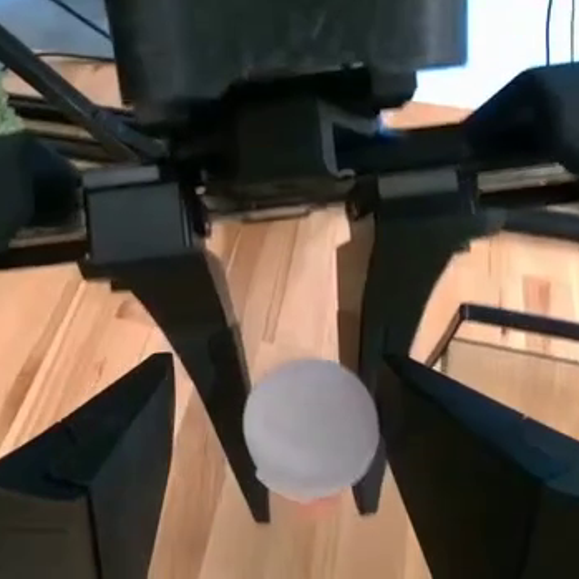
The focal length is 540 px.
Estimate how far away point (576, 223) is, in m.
0.505
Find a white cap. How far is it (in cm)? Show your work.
Position in the image: (311, 423)
Edge pixels: (291, 362), (333, 494)
Size in the image = sqrt((333 - 291)^2 + (494 - 362)^2) = 139 px
True size: about 2.6 cm
Distance = focal length * true size / size in the image = 540 * 2.6 / 139 = 10.1 cm
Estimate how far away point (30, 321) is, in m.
0.477
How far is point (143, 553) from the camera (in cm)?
8.2
